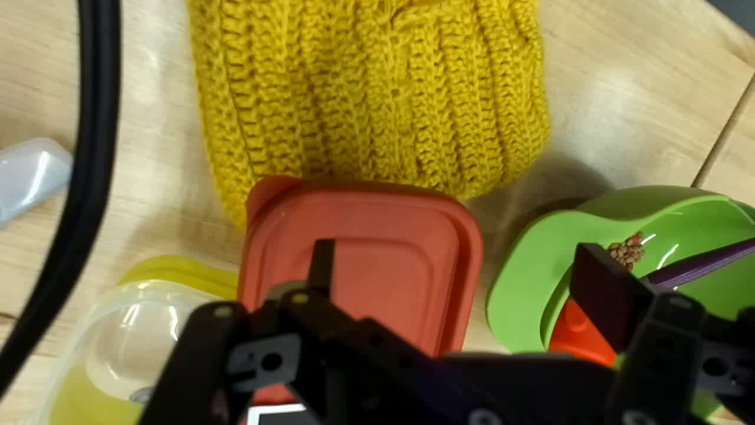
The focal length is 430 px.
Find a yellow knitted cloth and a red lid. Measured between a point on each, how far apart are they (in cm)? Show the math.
Yellow knitted cloth: at (381, 90), depth ~ 22.8 cm
Red lid: at (404, 232), depth ~ 20.6 cm
Offset in the image plane ~ 7.5 cm
Depth offset = 22.8 - 20.6 = 2.2 cm
Distance = sqrt(offset in the image plane**2 + depth offset**2) = sqrt(7.5**2 + 2.2**2) = 7.8 cm
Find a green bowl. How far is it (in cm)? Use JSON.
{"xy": [688, 219], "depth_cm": 31.2}
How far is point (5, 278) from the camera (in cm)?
23.1
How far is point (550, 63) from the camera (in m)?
0.284
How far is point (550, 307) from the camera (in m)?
0.262
